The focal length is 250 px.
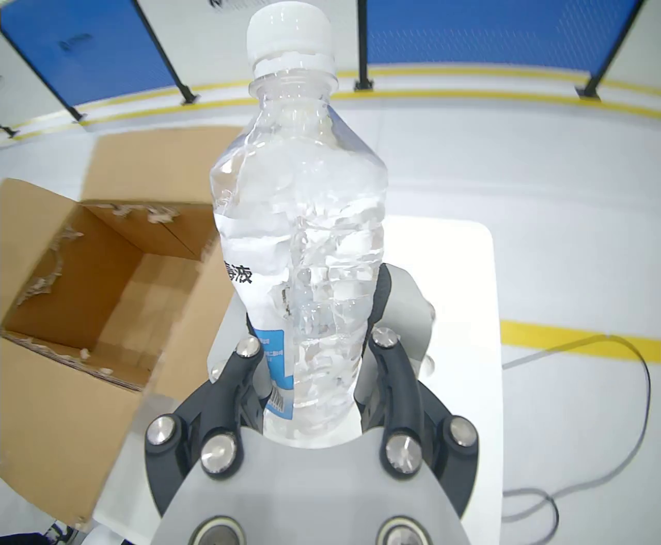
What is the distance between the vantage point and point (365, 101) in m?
1.705

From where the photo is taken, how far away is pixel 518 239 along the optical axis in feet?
3.410

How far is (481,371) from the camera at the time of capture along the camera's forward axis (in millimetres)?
337

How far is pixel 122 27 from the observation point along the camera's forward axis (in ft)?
4.450

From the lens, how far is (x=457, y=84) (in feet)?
5.212

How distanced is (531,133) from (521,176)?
402 mm

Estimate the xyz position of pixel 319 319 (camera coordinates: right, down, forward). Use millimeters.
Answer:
(-1, 17, 90)

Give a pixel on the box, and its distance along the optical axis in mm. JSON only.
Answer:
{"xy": [104, 288], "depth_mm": 463}

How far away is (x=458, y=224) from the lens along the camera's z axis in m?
0.443

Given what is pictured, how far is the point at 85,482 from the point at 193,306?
7.09 inches

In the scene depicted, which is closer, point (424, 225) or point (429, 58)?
point (424, 225)

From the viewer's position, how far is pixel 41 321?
374 millimetres

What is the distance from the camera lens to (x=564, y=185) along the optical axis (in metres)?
1.145

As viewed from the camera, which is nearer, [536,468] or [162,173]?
[162,173]

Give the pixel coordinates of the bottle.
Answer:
(301,249)

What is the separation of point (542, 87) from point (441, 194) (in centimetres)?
125.4

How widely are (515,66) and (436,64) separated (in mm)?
510

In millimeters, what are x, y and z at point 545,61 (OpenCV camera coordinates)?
(1418, -1343, 1388)

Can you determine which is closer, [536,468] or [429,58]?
[536,468]
